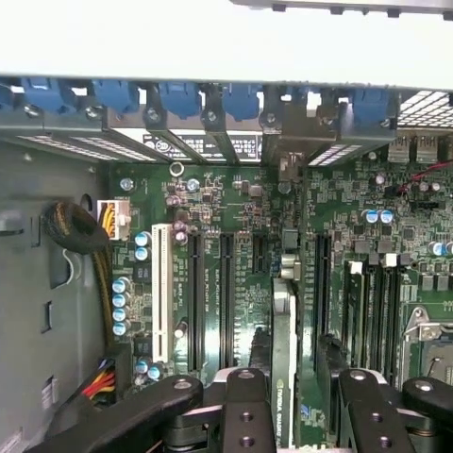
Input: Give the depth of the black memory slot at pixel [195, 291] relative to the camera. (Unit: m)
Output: around 0.24 m
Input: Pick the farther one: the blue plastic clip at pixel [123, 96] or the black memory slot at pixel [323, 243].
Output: the black memory slot
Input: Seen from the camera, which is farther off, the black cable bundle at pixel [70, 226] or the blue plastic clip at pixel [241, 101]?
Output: the black cable bundle
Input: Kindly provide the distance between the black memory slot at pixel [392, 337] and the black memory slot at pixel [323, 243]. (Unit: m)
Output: around 0.08 m
